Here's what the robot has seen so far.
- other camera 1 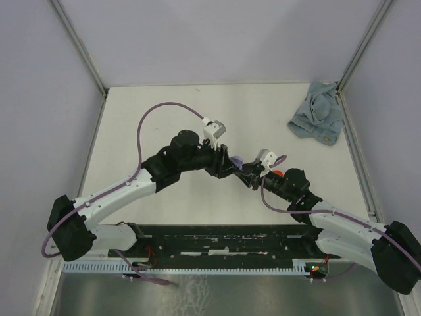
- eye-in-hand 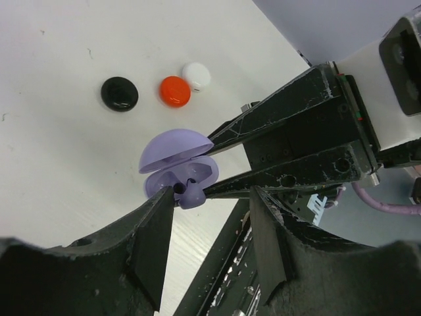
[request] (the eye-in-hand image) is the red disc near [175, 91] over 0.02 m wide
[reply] yes
